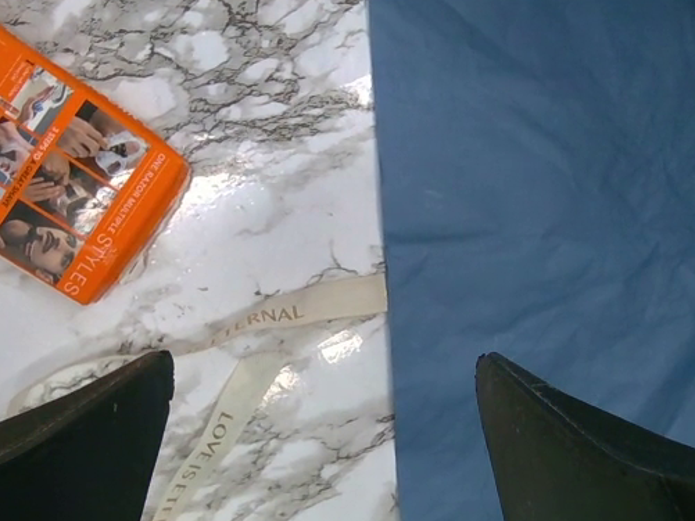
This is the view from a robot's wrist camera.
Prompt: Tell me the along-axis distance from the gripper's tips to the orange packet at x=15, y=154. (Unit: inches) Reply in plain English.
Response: I'd say 6.1 inches.

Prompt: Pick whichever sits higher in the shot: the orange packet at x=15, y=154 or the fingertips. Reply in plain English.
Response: In the shot, the orange packet at x=15, y=154 appears higher than the fingertips.

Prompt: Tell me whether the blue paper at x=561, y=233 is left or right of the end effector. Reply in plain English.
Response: The answer is right.

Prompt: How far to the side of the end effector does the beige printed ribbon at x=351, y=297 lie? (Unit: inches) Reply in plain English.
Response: Looks like 0.4 inches to the right.

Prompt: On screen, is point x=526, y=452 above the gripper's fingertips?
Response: No.

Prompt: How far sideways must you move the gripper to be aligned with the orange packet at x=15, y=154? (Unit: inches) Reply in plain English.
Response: 6.5 inches to the left, more or less.

